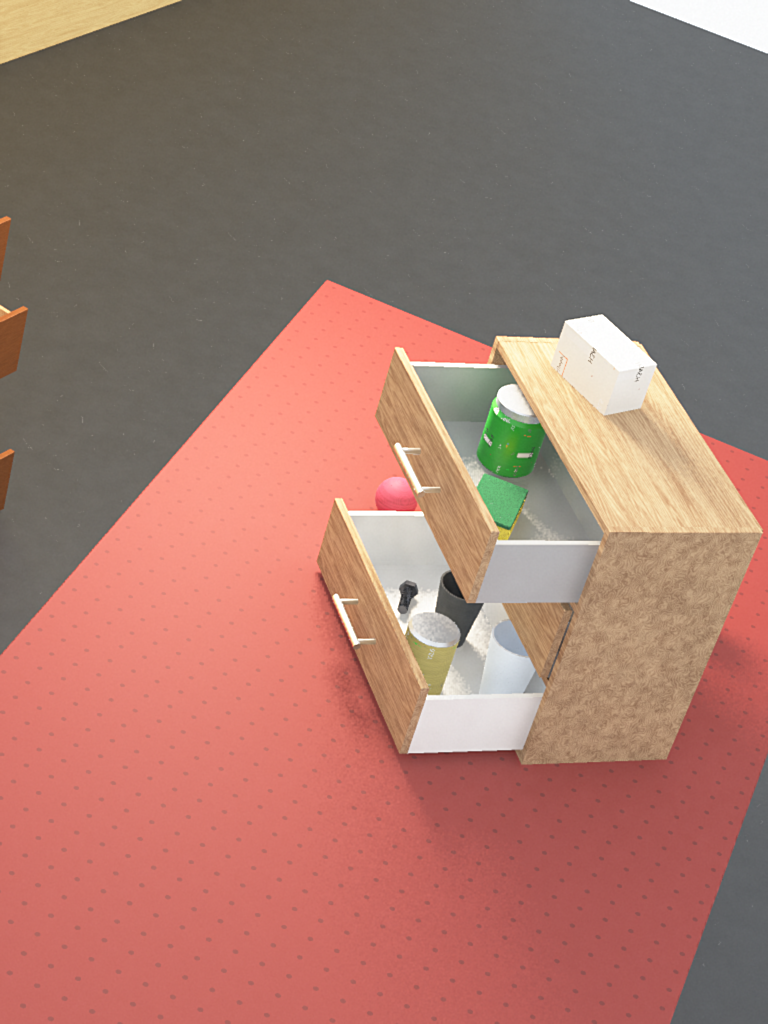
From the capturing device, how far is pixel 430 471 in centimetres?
321.2

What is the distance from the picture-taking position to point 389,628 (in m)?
3.279

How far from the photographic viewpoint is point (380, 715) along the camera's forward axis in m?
3.317

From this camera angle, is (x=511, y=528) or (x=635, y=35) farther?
(x=635, y=35)

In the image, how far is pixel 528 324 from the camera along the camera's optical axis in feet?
19.815

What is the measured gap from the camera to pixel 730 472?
4046mm

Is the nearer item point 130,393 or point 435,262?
point 130,393

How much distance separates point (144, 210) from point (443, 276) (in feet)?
2.553

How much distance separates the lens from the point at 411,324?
4177 millimetres

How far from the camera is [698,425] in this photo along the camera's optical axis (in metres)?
5.851

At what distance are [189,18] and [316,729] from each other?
4122mm

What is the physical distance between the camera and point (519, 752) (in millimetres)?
3315

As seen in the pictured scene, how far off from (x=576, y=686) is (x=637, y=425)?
0.371m

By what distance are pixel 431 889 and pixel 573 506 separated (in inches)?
23.31

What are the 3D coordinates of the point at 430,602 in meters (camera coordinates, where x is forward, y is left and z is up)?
(3.528, -0.069, -0.133)

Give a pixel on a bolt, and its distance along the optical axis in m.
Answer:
(406, 595), 3.495 m

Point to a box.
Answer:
[603,365]

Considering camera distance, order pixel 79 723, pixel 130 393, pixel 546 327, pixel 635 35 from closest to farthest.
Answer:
pixel 79 723 < pixel 130 393 < pixel 546 327 < pixel 635 35

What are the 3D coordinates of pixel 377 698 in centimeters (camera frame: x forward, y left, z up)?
(331.7, 0.9, -25.9)
